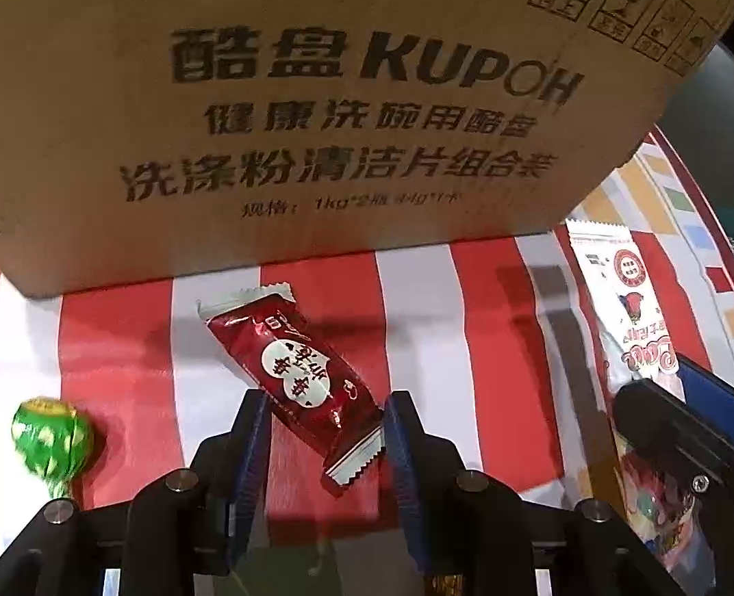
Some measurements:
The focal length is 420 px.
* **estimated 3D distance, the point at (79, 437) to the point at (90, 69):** 92 mm
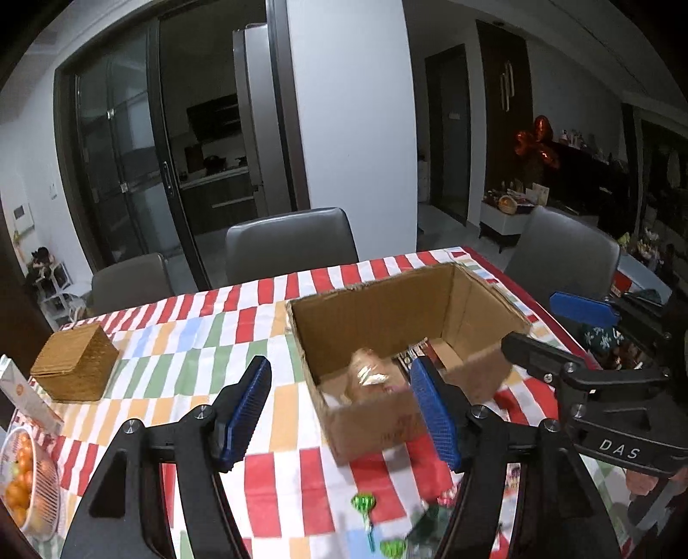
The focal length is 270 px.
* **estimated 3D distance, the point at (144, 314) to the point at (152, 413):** 355 mm
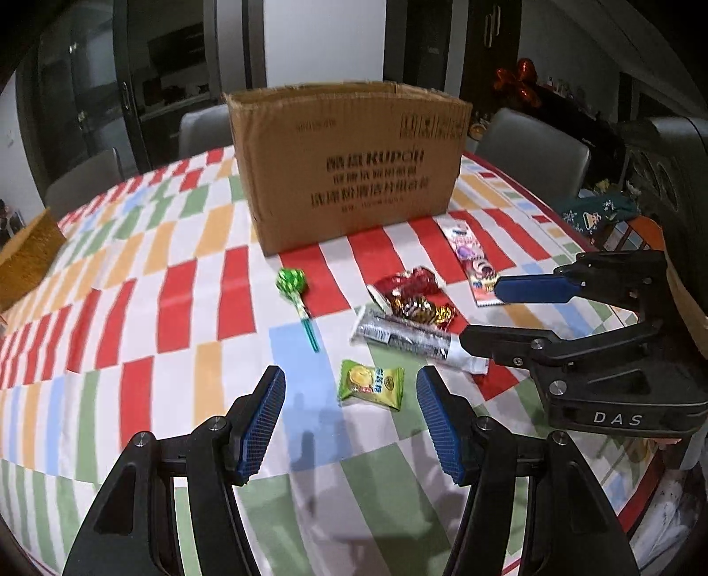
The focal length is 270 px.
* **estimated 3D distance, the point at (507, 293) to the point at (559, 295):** 38 mm
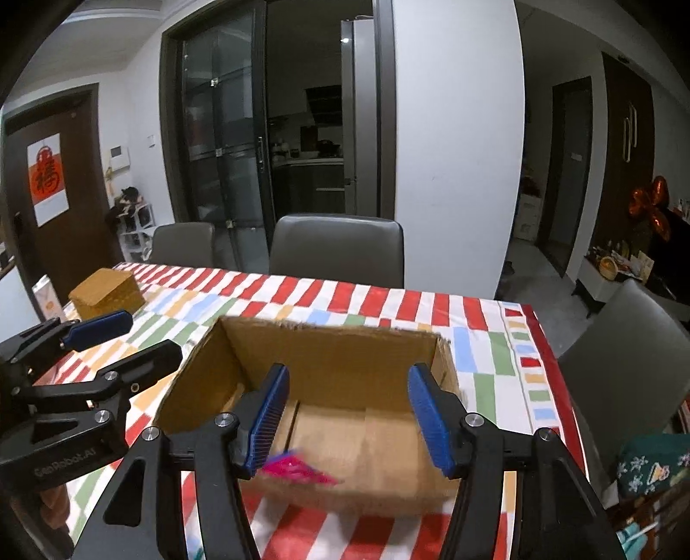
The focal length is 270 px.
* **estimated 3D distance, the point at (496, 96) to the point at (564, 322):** 1633 mm
